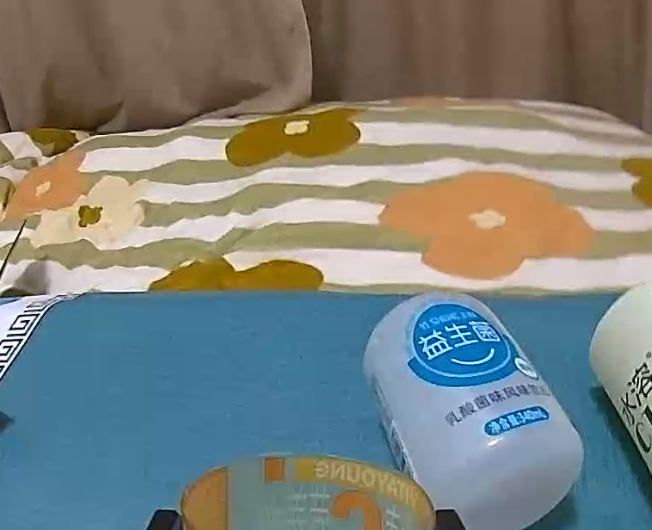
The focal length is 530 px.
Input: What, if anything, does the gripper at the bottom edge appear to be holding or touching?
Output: It appears to be at a rounded, multicoloured object with orange and grey-green patches, which has dark parts on either side of it.
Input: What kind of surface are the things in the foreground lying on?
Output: They are lying on a flat, plain teal-blue surface.
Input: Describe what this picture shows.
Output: A whitish bottle with a blue label lies on a teal surface beside a partly visible pale container, with a rounded colourful object at the bottom edge and striped floral fabric and beige-brown drapery behind.
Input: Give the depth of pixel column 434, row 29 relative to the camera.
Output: 125.8 cm
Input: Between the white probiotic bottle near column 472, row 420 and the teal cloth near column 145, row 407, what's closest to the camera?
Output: the white probiotic bottle
